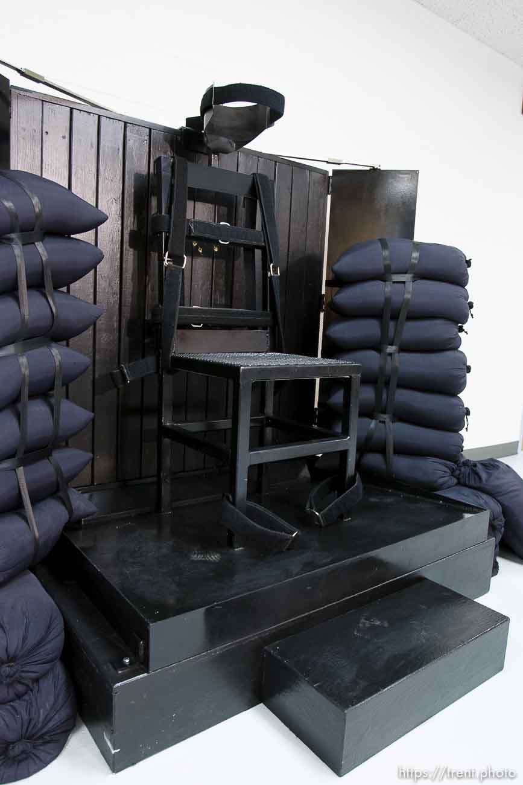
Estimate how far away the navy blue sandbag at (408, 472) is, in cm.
210.5
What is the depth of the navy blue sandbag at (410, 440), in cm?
210.2
